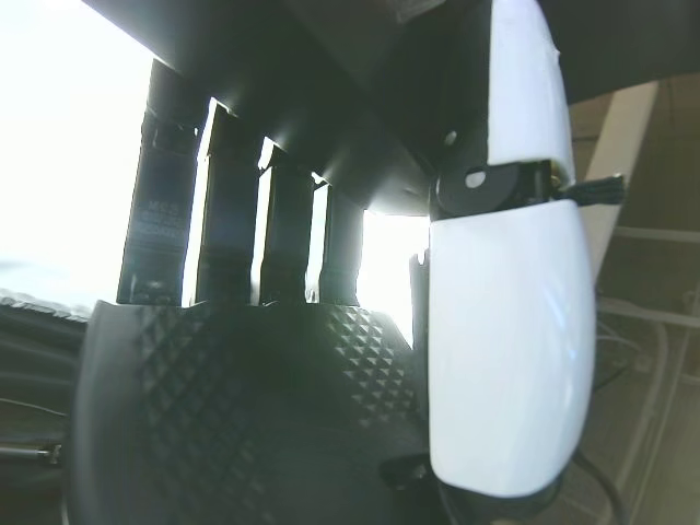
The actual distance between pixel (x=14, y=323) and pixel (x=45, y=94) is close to 198 mm.
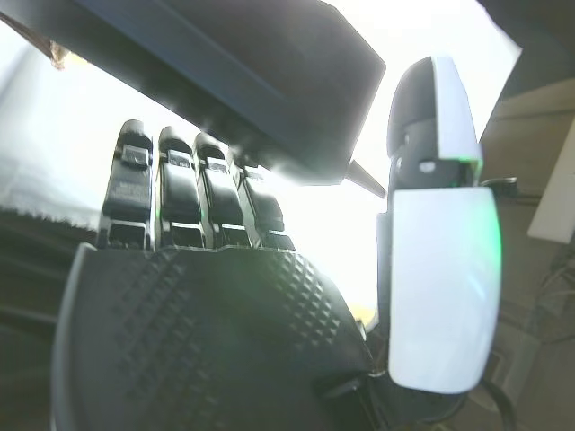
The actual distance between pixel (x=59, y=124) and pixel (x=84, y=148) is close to 39 mm.
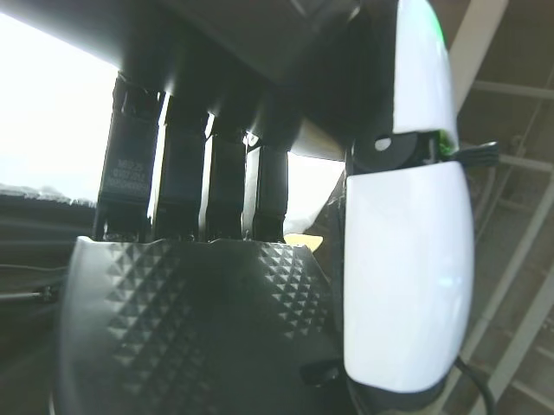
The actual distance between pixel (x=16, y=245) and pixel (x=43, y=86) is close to 195 mm.
